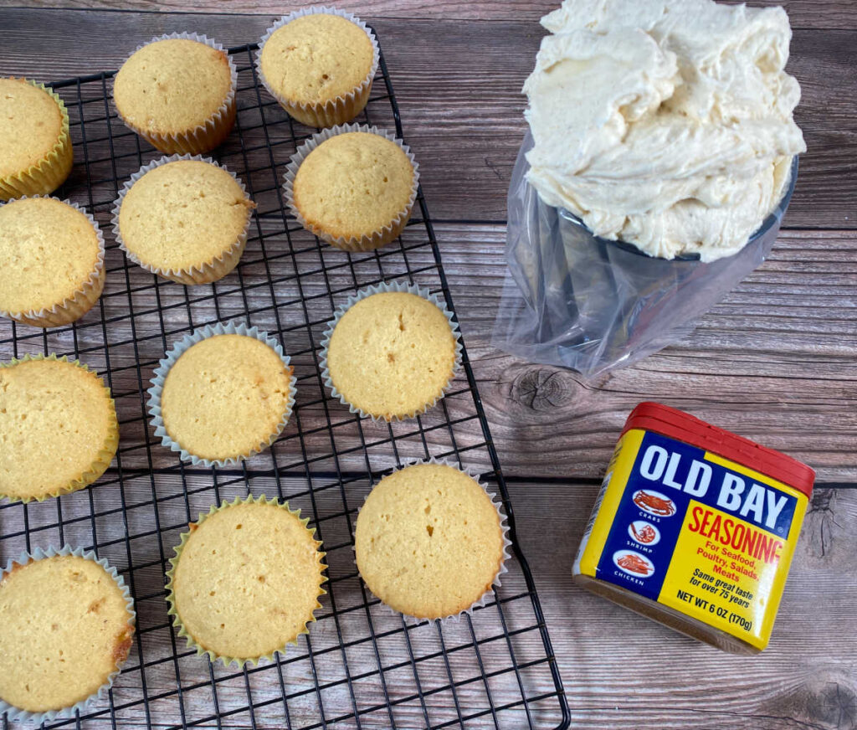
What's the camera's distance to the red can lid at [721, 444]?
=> 0.44 m
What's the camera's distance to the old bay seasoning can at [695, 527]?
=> 0.43 m
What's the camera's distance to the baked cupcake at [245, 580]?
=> 0.44 m
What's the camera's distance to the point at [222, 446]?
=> 0.47 m
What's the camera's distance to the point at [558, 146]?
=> 0.36 m
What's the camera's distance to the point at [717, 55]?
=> 0.35 m
